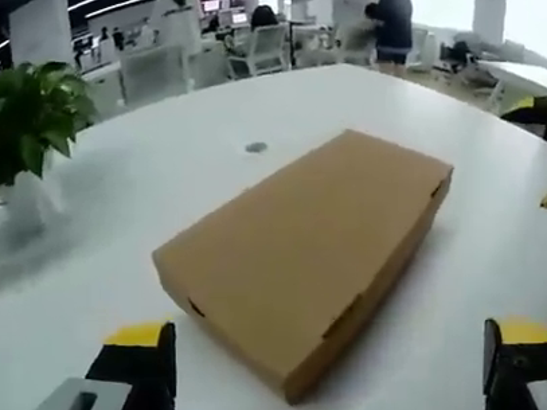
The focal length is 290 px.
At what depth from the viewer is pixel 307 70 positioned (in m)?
1.066

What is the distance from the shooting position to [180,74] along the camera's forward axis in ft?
5.475

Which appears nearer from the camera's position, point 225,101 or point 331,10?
point 225,101

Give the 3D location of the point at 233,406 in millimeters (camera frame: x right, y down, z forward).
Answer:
(-43, 172, 200)

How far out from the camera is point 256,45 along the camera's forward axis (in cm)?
247.4

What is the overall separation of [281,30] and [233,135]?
250.9cm

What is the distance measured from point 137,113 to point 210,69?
2168mm

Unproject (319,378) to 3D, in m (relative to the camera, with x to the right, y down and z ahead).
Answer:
(0.033, 0.150, 0.212)

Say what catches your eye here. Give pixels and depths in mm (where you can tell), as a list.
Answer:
- potted plant (11, 132)
- brown shoe box (305, 245): 218 mm

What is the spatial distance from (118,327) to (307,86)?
83.3 centimetres

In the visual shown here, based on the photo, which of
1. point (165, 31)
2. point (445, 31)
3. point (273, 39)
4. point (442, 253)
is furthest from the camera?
point (445, 31)

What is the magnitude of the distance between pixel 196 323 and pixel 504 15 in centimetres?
535.2

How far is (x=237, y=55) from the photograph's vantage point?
2643mm

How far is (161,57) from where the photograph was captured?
153.6cm

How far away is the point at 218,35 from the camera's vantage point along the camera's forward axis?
3.074 m

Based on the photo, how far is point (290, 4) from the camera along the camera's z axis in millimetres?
3199

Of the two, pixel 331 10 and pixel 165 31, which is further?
pixel 331 10

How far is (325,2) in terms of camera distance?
507.1 centimetres
